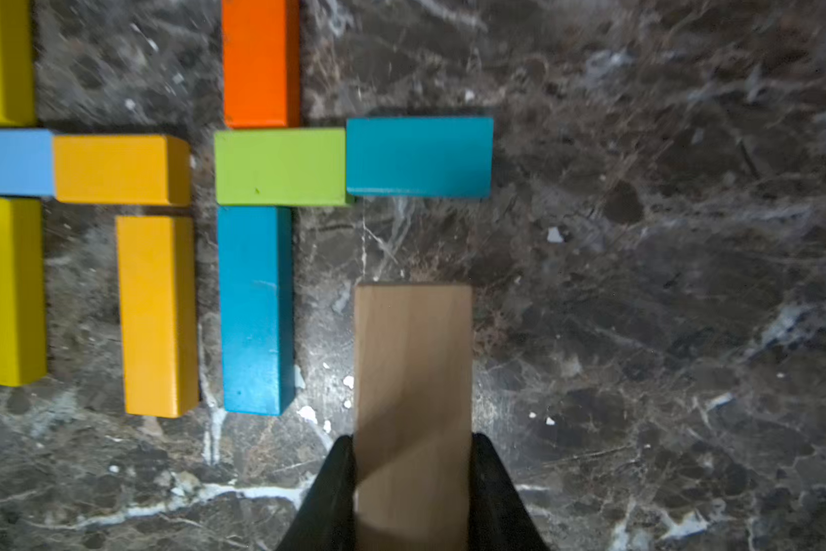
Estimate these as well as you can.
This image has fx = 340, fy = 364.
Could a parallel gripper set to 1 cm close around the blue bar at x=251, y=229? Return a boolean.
False
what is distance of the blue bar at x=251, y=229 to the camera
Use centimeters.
About 15.3 cm.
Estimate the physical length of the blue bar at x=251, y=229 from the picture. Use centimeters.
About 8.9 cm.
